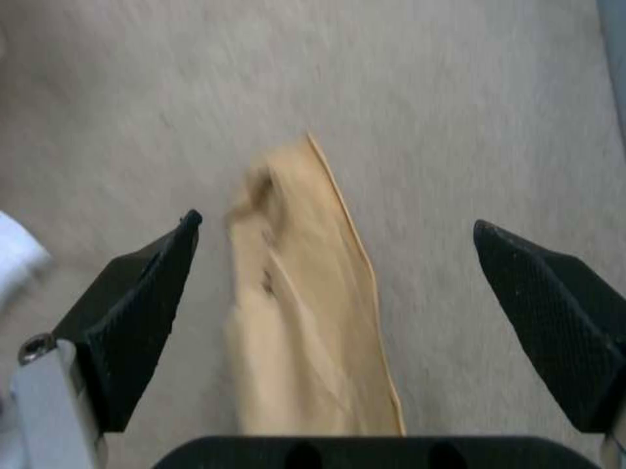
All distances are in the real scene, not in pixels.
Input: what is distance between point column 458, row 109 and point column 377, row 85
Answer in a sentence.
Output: My estimate is 8.9 cm.
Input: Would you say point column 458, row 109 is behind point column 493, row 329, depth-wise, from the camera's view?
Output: Yes
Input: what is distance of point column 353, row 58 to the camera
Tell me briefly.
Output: Depth: 31.7 cm.
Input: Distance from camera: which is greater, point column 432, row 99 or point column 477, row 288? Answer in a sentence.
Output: It would be point column 432, row 99.
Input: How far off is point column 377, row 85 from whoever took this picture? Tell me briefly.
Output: Roughly 30.6 cm from the viewpoint.
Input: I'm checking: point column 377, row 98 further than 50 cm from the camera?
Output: No
